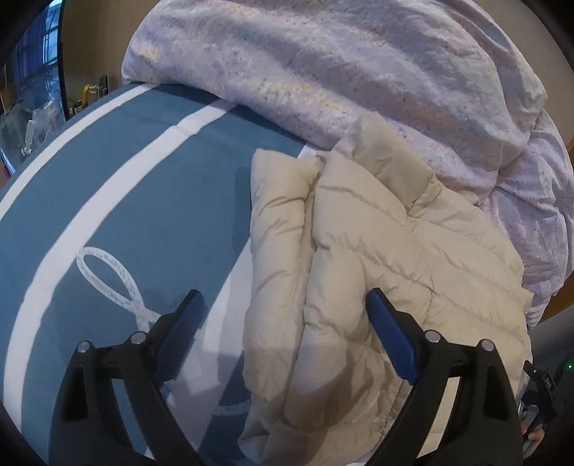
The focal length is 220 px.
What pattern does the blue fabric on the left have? It has white stripes running across it.
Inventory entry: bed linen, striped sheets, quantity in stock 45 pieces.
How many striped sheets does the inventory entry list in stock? 45 pieces
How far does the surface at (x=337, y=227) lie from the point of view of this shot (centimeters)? 12.3 centimeters
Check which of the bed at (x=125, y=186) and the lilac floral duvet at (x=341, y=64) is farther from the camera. the lilac floral duvet
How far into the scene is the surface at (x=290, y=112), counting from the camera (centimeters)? 21.6 centimeters
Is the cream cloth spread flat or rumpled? Rumpled and bunched up
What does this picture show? A close view of a rumpled cream cloth lying on blue and white striped fabric, with a pale lilac patterned cover bunched up behind it and dark gripper fingers at the bottom.
